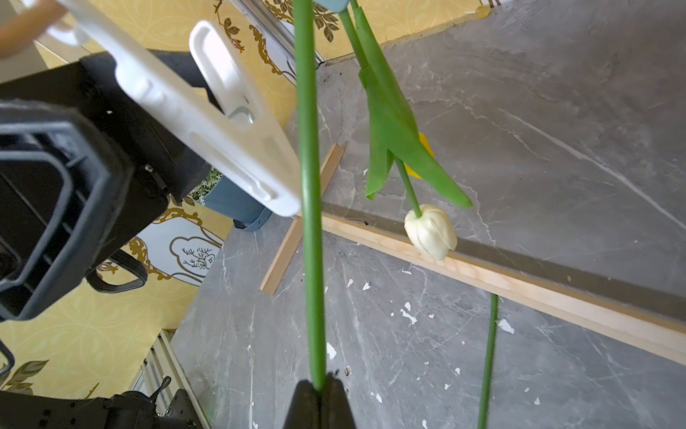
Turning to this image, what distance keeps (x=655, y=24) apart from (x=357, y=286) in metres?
0.407

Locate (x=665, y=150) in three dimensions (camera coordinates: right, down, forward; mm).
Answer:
(272, -52, 308)

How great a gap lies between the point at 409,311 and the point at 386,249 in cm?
7.7

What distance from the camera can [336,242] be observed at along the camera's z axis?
0.509 meters

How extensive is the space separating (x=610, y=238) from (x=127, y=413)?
1.892 feet

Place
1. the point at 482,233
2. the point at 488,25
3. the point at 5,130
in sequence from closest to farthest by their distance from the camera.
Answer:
the point at 5,130 → the point at 482,233 → the point at 488,25

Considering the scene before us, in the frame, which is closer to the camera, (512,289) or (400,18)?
(512,289)

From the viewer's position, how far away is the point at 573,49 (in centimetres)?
40.8

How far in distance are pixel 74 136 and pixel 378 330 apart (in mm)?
366

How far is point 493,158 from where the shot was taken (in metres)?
0.407

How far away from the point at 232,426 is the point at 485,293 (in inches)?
15.29

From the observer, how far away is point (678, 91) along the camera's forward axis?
12.68 inches

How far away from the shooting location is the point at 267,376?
1.544 ft

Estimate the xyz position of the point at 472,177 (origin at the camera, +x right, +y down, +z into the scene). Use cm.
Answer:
(15.3, -4.2, 41.3)

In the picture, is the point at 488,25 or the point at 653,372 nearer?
the point at 653,372

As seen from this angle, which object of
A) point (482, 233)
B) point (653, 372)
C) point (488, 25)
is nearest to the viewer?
point (653, 372)

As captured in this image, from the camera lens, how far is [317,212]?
75 millimetres

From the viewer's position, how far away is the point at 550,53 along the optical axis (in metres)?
0.425

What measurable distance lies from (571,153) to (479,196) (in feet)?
0.300

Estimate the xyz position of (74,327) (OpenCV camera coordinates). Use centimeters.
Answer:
(-56.0, 21.9, 64.3)

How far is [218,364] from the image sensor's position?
0.554 metres

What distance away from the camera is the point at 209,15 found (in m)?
0.717

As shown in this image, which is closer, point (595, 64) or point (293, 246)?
point (595, 64)
